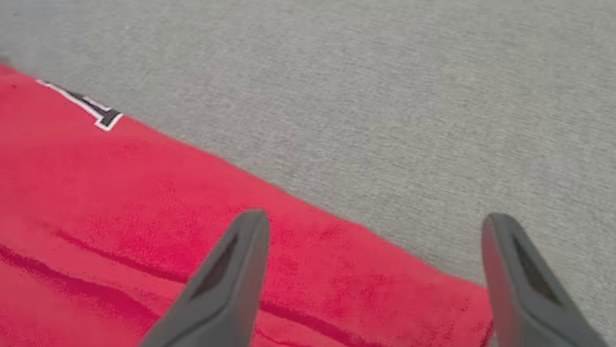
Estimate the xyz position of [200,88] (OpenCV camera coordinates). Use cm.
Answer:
(-6.6, -5.3, 34.2)

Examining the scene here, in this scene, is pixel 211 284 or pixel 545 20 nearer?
pixel 211 284

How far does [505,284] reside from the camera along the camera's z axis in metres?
0.088

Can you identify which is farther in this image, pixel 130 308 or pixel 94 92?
pixel 94 92

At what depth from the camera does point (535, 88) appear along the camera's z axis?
12.00 inches

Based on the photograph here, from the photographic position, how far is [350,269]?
9.70 inches

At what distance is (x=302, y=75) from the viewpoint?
0.335 m

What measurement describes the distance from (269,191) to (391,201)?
6.3cm

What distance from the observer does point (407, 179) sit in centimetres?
28.3

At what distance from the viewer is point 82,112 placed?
32.7 cm

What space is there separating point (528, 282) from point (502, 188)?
0.646ft

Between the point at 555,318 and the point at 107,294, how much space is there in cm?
23.2

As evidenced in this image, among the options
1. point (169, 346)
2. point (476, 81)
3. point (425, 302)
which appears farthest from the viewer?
point (476, 81)

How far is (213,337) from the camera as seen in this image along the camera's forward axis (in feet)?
0.261

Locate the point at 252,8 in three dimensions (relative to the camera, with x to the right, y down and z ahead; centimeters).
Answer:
(-3.8, -11.5, 38.0)

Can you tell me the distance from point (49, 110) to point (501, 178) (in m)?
0.257

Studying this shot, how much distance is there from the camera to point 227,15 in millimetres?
379

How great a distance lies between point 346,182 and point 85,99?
0.165 meters

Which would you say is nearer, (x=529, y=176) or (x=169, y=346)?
(x=169, y=346)

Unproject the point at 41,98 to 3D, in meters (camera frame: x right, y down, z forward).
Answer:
(-0.155, -0.044, 0.333)

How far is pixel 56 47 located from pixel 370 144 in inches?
9.11

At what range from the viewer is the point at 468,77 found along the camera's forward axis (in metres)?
0.316

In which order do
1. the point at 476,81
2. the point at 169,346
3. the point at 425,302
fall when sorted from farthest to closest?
1. the point at 476,81
2. the point at 425,302
3. the point at 169,346
